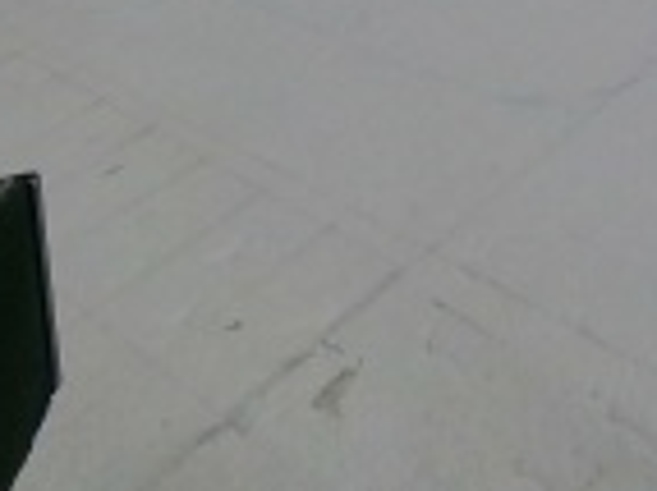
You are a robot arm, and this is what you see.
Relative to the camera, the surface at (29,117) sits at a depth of 249 millimetres.
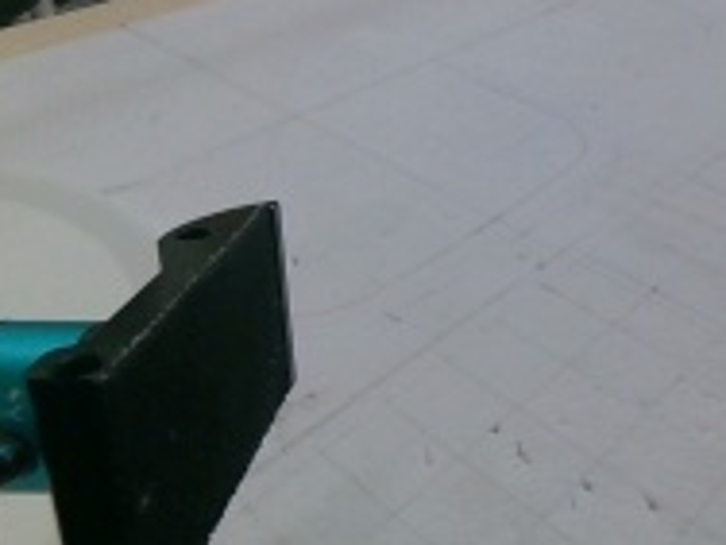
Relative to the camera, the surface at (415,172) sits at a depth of 286 millimetres.
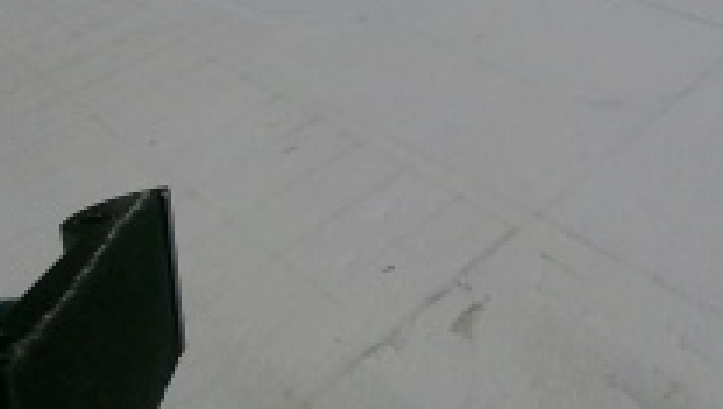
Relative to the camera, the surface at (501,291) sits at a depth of 180 millimetres.
